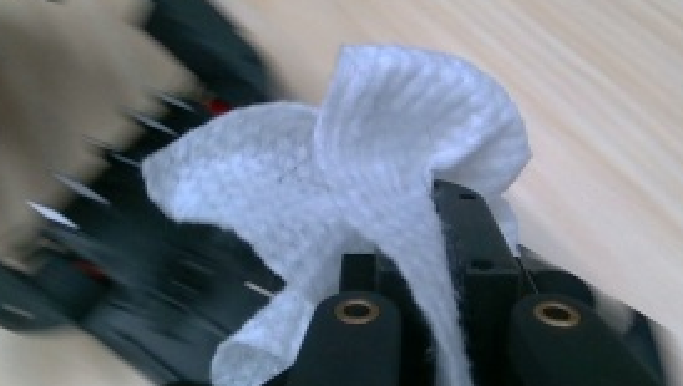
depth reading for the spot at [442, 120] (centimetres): 10
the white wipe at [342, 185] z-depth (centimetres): 9
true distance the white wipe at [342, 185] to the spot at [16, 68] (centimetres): 17
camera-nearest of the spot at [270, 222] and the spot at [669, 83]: spot at [270, 222]
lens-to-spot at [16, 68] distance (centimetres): 21
